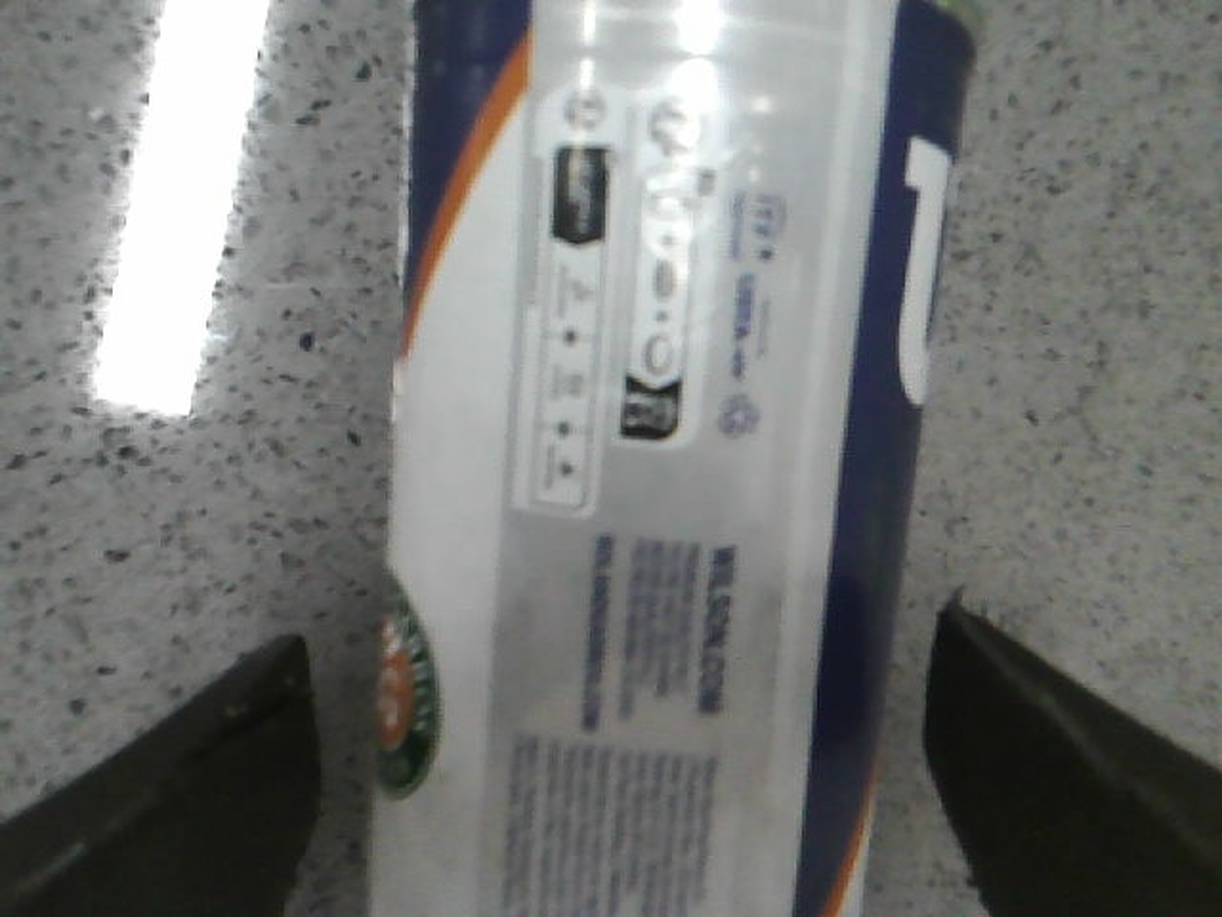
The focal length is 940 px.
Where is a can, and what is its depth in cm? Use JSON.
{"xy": [676, 201], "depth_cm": 7.7}
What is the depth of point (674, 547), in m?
0.082
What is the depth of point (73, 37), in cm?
14.2
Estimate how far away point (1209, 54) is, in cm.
19.1
